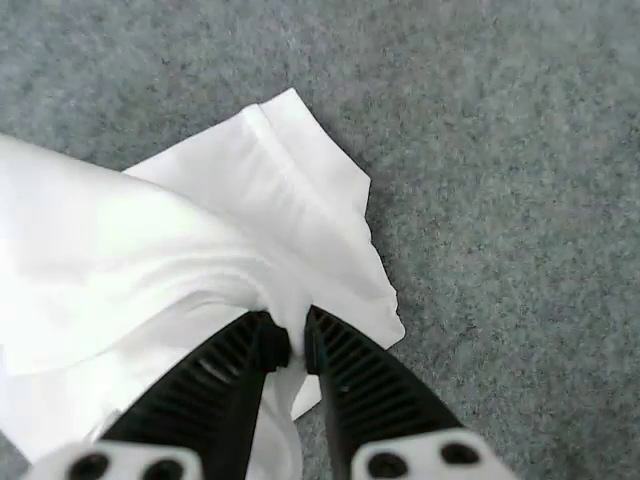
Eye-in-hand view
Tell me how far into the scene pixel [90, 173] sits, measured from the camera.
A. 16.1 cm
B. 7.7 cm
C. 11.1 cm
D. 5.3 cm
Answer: A.
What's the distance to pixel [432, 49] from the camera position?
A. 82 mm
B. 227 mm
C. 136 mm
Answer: B.
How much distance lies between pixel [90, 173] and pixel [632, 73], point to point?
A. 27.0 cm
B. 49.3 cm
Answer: A.
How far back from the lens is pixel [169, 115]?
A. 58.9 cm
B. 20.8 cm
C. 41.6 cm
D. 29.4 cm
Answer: B.
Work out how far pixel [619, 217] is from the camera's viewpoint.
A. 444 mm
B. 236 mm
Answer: B.
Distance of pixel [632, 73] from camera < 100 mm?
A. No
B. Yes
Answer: A.
